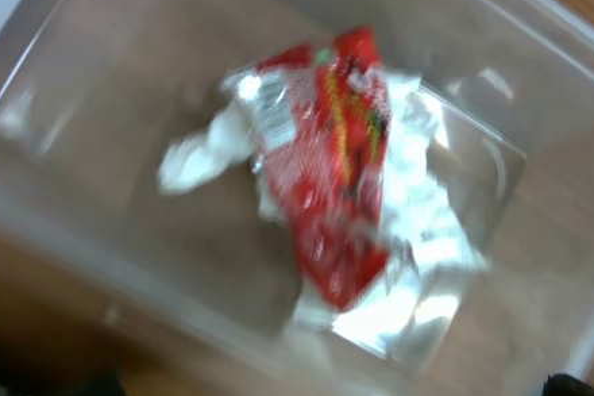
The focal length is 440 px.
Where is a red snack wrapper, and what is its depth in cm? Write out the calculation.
Location: (312, 97)
Opposite edges: (296, 46), (378, 274)
Size in the image = √((378 - 296)² + (274 - 46)²) = 242 px
Real size ≈ 11.8 cm
Distance from the camera = focal length × real size / size in the image = 440 × 11.8 / 242 = 21.5 cm
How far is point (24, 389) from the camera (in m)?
0.236
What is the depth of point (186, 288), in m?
0.252
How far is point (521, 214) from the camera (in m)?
0.287
